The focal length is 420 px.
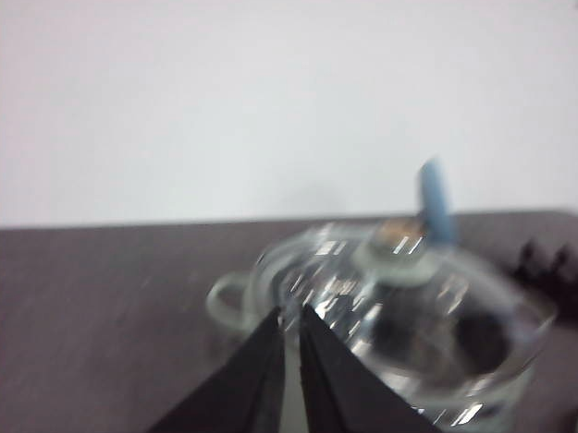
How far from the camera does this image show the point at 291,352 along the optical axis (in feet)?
0.99

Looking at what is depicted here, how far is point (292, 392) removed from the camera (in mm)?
313

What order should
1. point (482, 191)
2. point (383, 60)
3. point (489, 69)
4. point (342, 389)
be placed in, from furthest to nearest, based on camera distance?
point (482, 191)
point (489, 69)
point (383, 60)
point (342, 389)

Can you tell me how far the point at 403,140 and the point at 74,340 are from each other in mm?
684

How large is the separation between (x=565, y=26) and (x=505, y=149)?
10.87 inches

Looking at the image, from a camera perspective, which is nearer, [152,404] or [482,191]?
[152,404]

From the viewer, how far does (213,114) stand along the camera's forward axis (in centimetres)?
72.9

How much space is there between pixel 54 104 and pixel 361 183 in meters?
0.57

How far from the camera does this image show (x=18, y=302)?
538 millimetres

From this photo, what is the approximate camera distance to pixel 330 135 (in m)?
0.81

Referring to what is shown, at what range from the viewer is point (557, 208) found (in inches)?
43.85

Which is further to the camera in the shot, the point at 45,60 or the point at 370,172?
the point at 370,172

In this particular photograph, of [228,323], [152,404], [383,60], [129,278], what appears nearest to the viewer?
[228,323]

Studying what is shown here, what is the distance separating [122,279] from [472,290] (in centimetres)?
46.1

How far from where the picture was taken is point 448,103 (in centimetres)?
86.5

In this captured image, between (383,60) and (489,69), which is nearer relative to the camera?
(383,60)

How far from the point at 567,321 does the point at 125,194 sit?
72.8cm

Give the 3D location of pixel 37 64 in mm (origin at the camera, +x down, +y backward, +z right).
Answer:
(-223, -624, -367)

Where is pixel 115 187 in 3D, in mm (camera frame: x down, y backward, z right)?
(-49, -734, -299)

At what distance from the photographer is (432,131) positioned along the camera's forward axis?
0.88 m

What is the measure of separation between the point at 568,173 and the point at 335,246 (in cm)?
90.6

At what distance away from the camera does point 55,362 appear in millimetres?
450

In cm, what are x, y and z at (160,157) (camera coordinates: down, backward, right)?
(-10.3, -73.4, -22.2)
